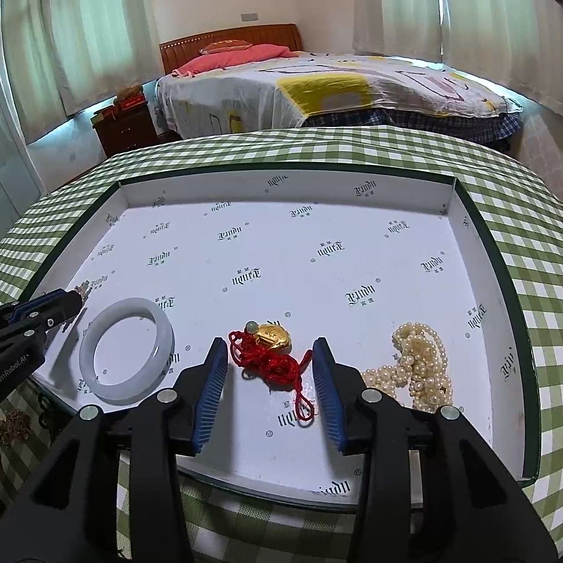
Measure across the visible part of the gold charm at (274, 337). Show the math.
True span ≈ 1.8 cm
Edges: (254, 337), (289, 337)
Apparent span = 289 − 254 = 35 px
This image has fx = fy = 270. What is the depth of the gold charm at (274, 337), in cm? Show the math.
Distance = focal length × true span / apparent span = 270 × 1.8 / 35 = 13.9 cm
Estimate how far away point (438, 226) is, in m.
0.178
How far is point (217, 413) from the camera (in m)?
0.117
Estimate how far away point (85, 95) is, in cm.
137.8
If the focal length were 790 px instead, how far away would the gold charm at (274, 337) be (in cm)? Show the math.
Distance = focal length × true span / apparent span = 790 × 1.8 / 35 = 40.6 cm
